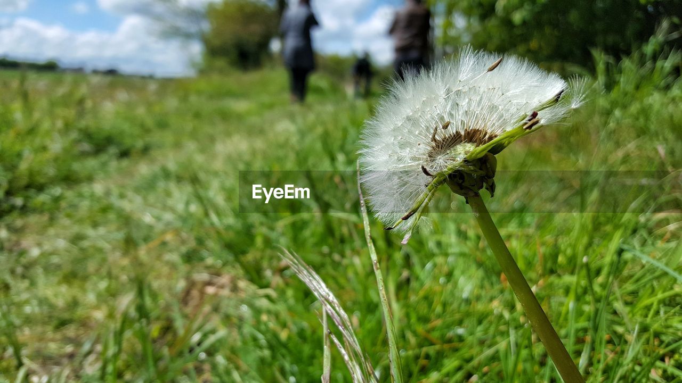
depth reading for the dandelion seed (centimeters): 10.4
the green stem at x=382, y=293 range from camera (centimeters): 10.3
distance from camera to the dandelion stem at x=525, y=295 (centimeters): 9.2
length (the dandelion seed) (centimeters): 4.7
